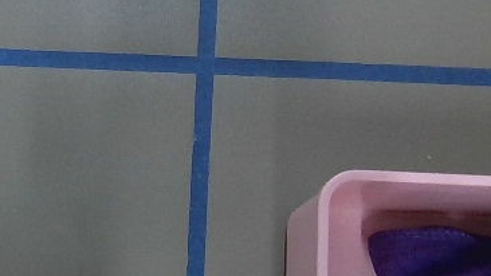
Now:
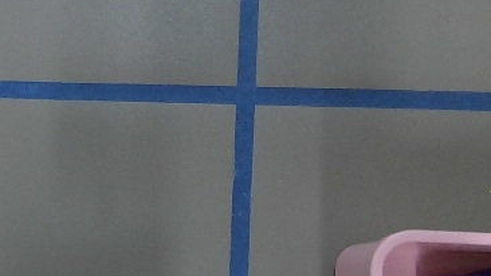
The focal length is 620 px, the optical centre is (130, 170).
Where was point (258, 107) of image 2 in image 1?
[216, 77]
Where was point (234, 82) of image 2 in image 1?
[194, 53]
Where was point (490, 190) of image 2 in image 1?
[427, 156]
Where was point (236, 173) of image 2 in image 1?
[196, 138]
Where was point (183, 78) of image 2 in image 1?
[146, 48]
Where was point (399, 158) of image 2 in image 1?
[345, 126]
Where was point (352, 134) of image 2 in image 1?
[303, 103]
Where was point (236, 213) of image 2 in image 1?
[195, 176]
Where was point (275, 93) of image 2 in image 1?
[233, 63]
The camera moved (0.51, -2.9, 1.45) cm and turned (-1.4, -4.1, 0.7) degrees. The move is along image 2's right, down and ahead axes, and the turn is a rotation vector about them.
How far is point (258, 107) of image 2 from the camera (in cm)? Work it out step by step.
Same point in image 1: (216, 77)
Lens distortion: small
Corrected for the turn = (216, 77) rotated by (1.4, 4.1, -0.7) degrees = (261, 59)
Shift in y = 59 − 107 = -48 px
Pixels from centre = 59 − 170 = -111 px
Depth = (focal length × move down − pixels from centre × move ahead) / shift = (620 × (-2.9) − (-111) × 1.45) / (-48) = (-1798 − (-160.95)) / (-48) = -1637.05 / (-48) = 34.1 cm
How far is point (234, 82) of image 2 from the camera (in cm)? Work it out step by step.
Same point in image 1: (194, 53)
Lens distortion: small
Corrected for the turn = (194, 53) rotated by (1.4, 4.1, -0.7) degrees = (238, 35)
Shift in y = 35 − 82 = -47 px
Pixels from centre = 35 − 170 = -135 px
Depth = (focal length × move down − pixels from centre × move ahead) / shift = (620 × (-2.9) − (-135) × 1.45) / (-47) = (-1798 − (-195.75)) / (-47) = -1602.25 / (-47) = 34.1 cm
